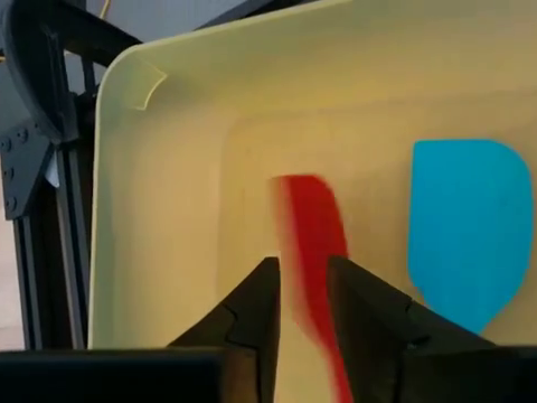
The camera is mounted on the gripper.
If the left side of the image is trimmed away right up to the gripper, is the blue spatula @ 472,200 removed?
no
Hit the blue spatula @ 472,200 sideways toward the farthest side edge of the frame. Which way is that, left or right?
left
